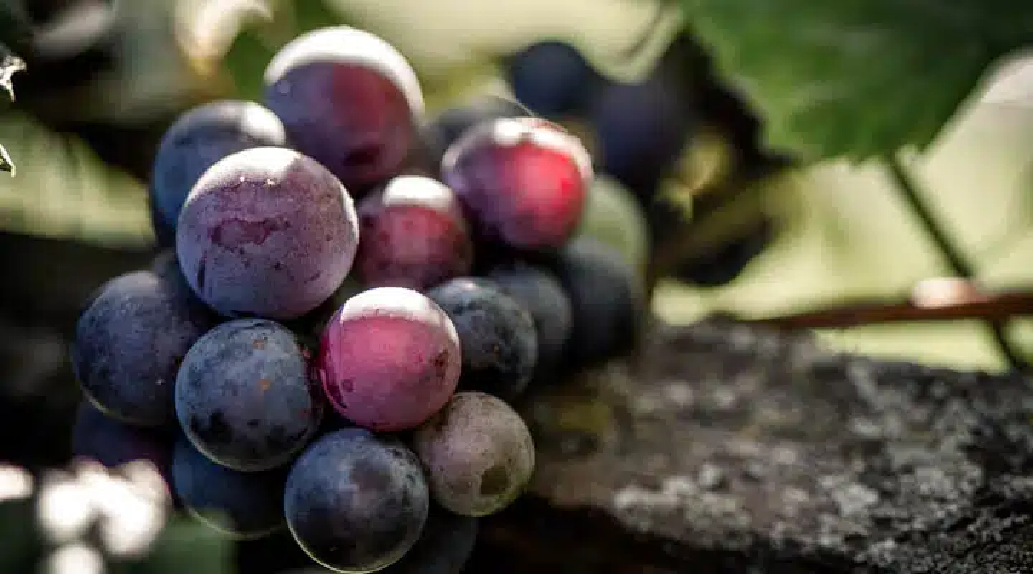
ok so the grape stem @ <947, 250> and the purple grape @ <267, 234>, which one is further away from the camera in this shot
1: the purple grape
2: the grape stem
2
Not the length, the width: how wide is the pink grape @ <520, 181>?
1: 3.0 centimetres
2: 6.4 centimetres
3: 13.7 centimetres
4: 1.4 centimetres
4
With the gripper opened to 2.9 centimetres, will the purple grape @ <267, 234> fit between the fingers?
1: No
2: Yes
2
